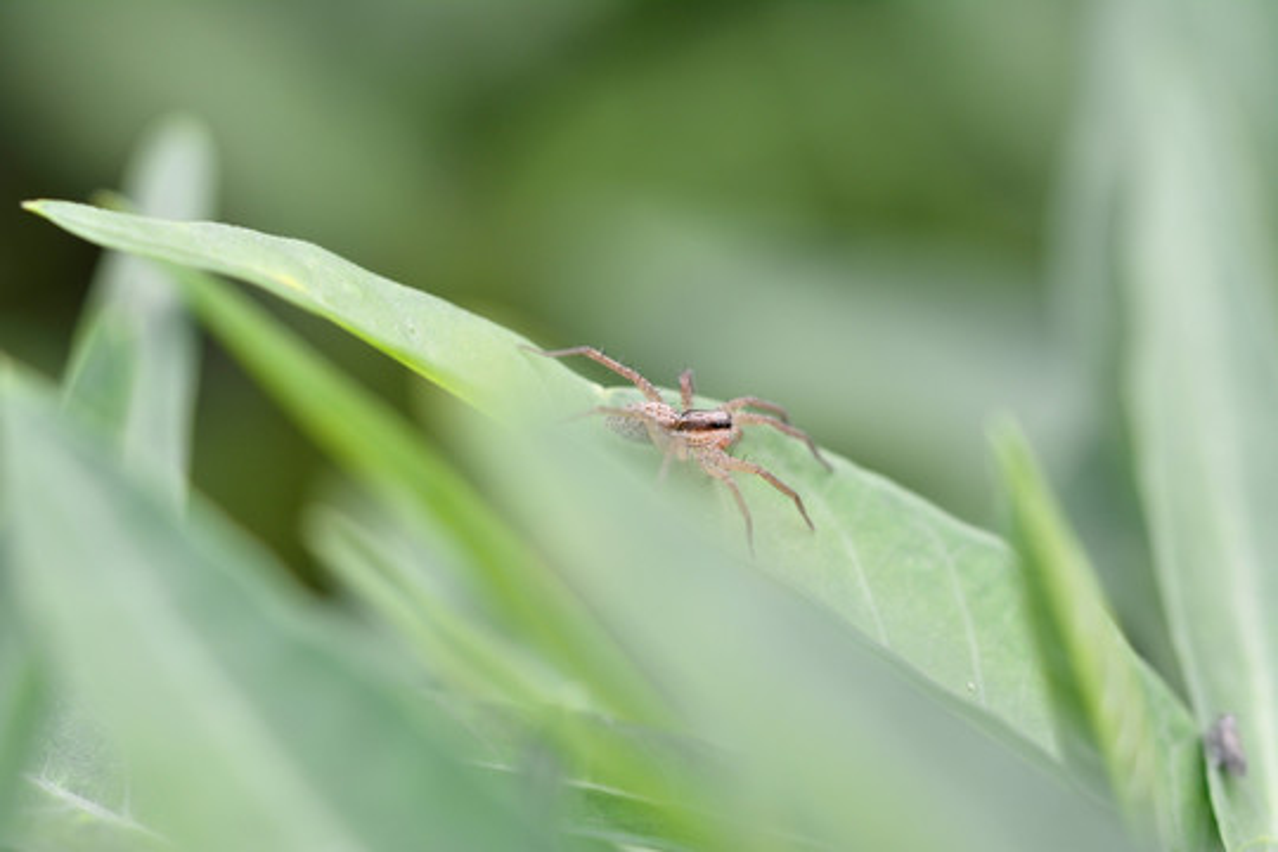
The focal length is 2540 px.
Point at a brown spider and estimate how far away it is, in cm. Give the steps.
Position in the image: (699, 429)
Opposite edges: (528, 349), (815, 526)
Size in the image = √((815 - 528)² + (526 - 349)²) = 337 px
Physical size ≈ 2.4 cm
Distance from the camera = focal length × physical size / size in the image = 2540 × 2.4 / 337 = 18.1 cm
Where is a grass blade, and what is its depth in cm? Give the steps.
Position in the image: (853, 507)
Opposite edges: (36, 202), (1044, 685)
Size in the image = √((1044 - 36)² + (685 - 202)²) = 1118 px
Physical size ≈ 6.2 cm
Distance from the camera = focal length × physical size / size in the image = 2540 × 6.2 / 1118 = 14.1 cm
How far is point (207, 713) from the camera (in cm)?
11.2
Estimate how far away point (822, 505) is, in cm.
14.6
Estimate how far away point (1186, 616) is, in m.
0.167
